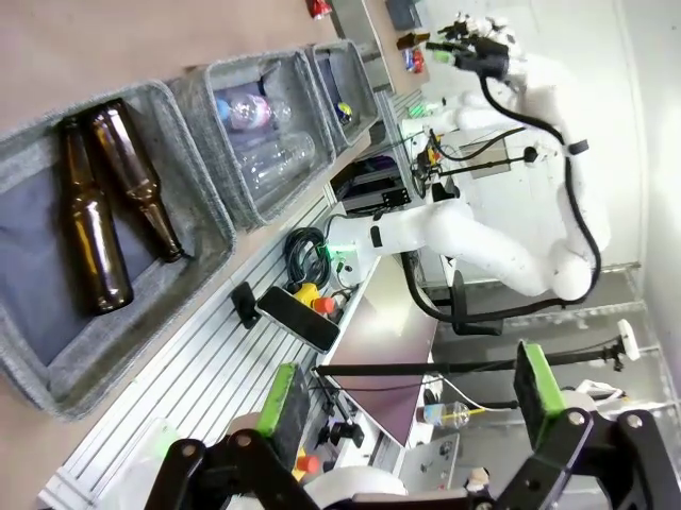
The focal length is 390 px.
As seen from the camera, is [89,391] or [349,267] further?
[349,267]

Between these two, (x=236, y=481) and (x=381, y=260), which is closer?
(x=236, y=481)

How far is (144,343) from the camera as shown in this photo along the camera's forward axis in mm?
314

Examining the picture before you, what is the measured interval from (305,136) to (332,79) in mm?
314

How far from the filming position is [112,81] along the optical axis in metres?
0.370

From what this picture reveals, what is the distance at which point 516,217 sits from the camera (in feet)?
10.460

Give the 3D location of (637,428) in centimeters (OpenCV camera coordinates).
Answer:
(8.0, 4.5, 7.4)

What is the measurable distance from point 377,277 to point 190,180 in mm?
900

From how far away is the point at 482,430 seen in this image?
251.8 centimetres

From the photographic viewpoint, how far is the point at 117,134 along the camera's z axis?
328 millimetres

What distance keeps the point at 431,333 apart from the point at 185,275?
111.4 centimetres

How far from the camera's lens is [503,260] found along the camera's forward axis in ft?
2.687

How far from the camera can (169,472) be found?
82 mm

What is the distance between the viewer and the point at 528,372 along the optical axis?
119 millimetres

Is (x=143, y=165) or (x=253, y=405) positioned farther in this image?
(x=253, y=405)

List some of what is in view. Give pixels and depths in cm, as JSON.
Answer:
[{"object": "Bottle basket", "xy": [139, 319], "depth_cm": 37.7}]

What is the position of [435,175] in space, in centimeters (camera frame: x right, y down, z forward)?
(59.3, -53.3, 232.9)

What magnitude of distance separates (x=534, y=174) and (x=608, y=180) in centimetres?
69.2
